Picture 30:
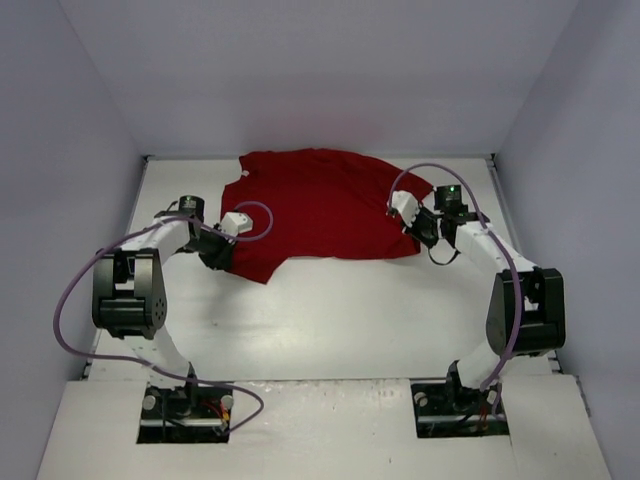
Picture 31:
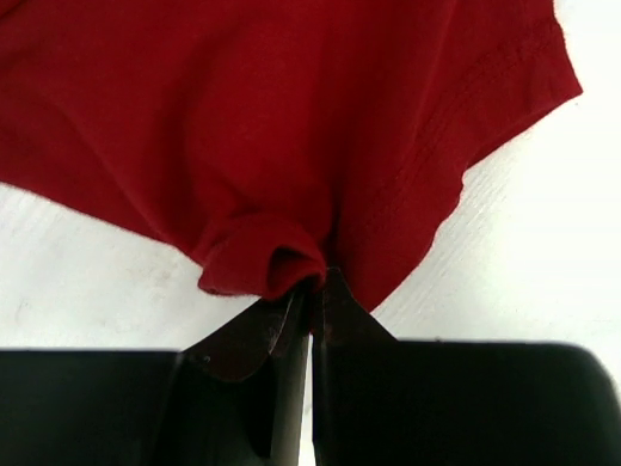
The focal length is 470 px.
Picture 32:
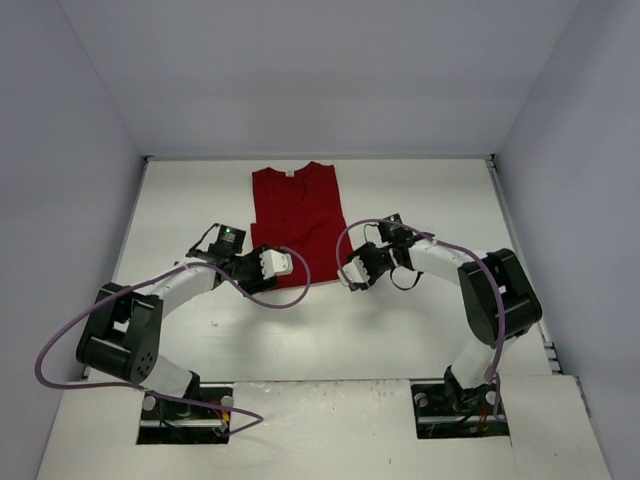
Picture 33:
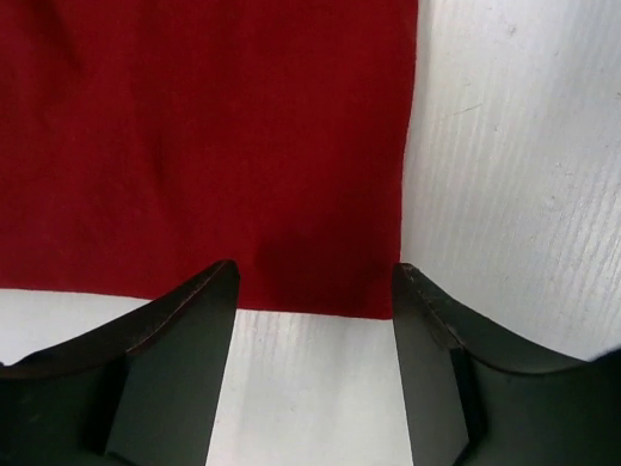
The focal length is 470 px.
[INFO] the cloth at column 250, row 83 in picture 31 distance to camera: 13.9 cm
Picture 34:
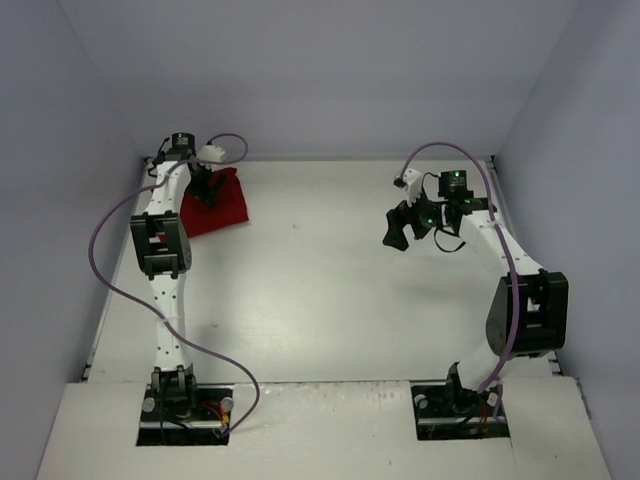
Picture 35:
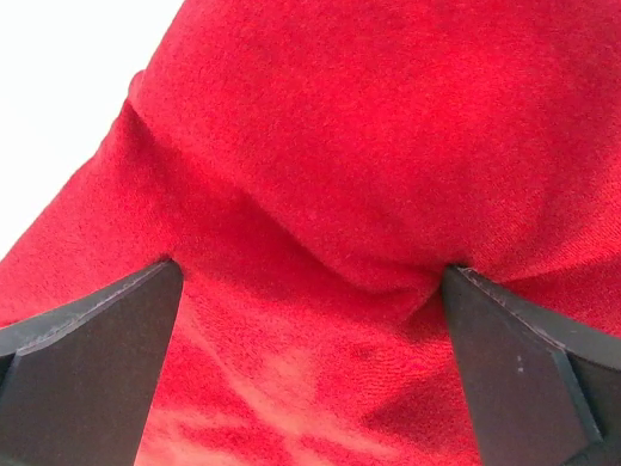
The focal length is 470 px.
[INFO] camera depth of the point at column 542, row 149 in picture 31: 16.2 cm
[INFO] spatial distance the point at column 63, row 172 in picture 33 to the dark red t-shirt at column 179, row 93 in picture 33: 6.1 cm
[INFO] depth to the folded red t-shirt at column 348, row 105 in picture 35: 12.6 cm
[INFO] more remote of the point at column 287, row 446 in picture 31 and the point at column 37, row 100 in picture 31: the point at column 37, row 100 in picture 31
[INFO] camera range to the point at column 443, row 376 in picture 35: 14.8 cm
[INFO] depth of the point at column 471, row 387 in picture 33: 6.6 cm
